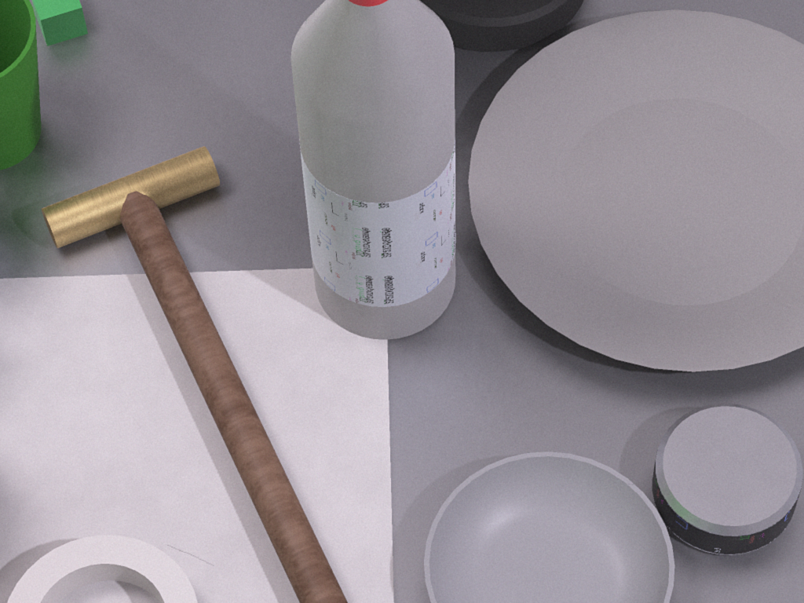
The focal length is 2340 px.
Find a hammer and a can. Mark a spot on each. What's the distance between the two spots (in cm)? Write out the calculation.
Hammer: pixel (202, 348), depth ≈ 140.3 cm
Can: pixel (727, 479), depth ≈ 134.2 cm
Offset in the image plane ≈ 31.5 cm
Depth offset = 140.3 - 134.2 = 6.1 cm
Distance = √(offset in the image plane² + depth offset²) = √(31.5² + 6.1²) = 32.1 cm
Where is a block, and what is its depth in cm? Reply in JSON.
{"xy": [60, 20], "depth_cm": 153.5}
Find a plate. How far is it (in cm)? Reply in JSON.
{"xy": [652, 189], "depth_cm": 148.0}
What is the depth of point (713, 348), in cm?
140.6
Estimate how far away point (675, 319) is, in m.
1.427
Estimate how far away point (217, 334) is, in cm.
141.5
